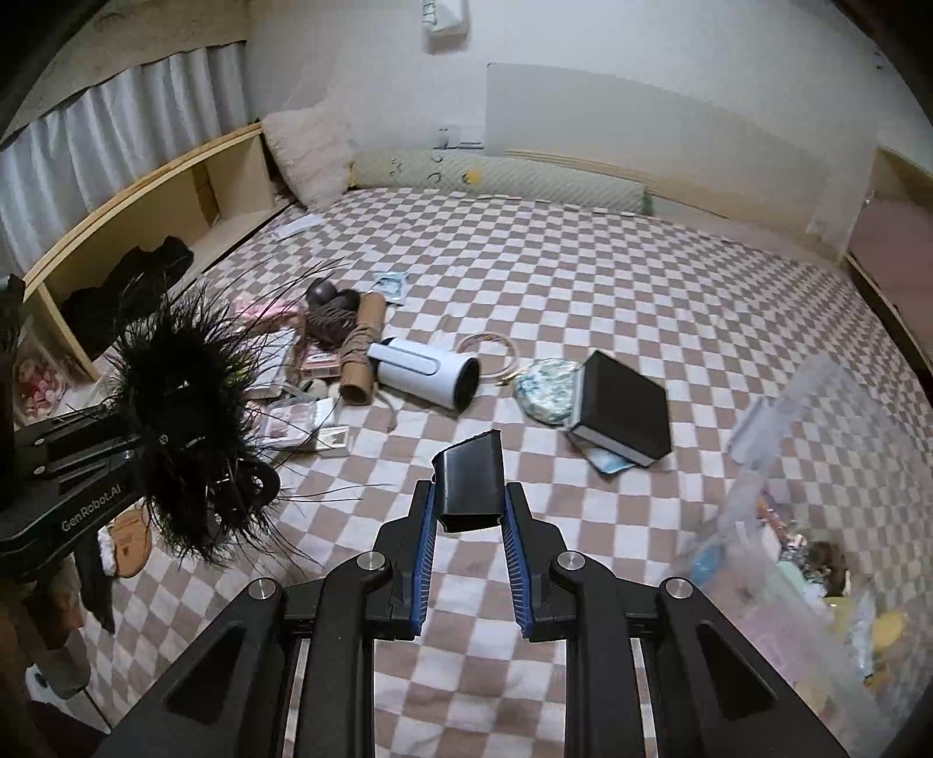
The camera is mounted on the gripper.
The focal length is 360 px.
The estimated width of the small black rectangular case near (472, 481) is 2.2cm.
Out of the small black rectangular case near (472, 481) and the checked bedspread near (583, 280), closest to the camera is the small black rectangular case.
